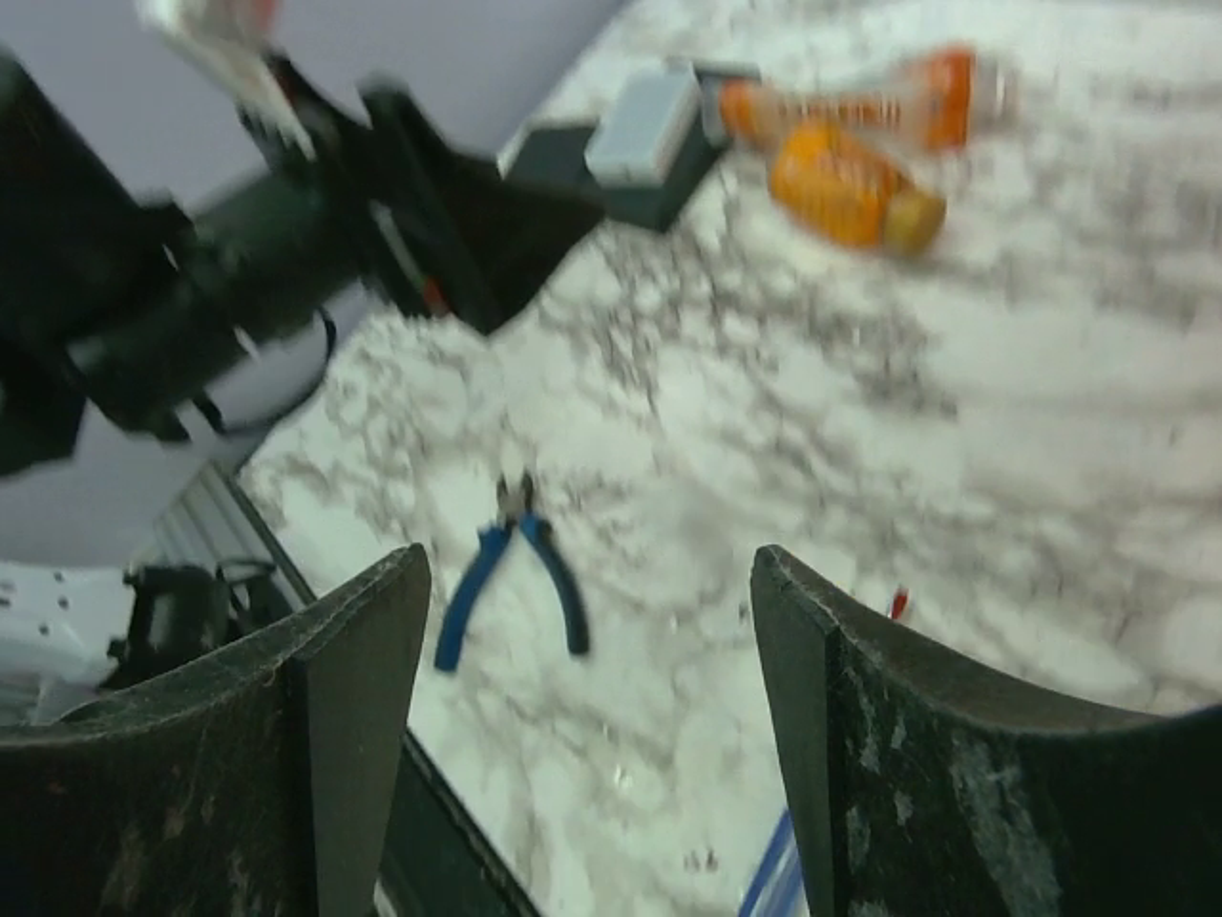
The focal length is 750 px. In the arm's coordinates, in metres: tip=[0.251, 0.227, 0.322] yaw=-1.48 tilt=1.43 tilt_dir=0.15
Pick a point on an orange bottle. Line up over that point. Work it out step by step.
Orange bottle: at (842, 190)
Spot straight below the gripper: (865, 775)
Gap right in the picture ≈ 0.060 m, after correcting for the viewing angle (in raw pixels, the point is left of the landing spot)
Gap up in the picture ≈ 0.339 m
Picture right, in the arm's axes = (cos(yaw), sin(yaw)) = (cos(-1.48), sin(-1.48)) = (0.091, -0.996)
Picture up, in the arm's axes = (-sin(yaw), cos(yaw)) = (0.996, 0.091)
Move = gap right × picture right + gap up × picture up = 0.060 × (0.091, -0.996) + 0.339 × (0.996, 0.091) = (0.343, -0.029) m
Target = tip + move = (0.251, 0.227) + (0.343, -0.029) = (0.594, 0.198) m
Distance to move = √(0.343² + (-0.029)²) = 0.344 m
Already lined up (within 0.02 m)? 0.344 ≥ 0.02, so no
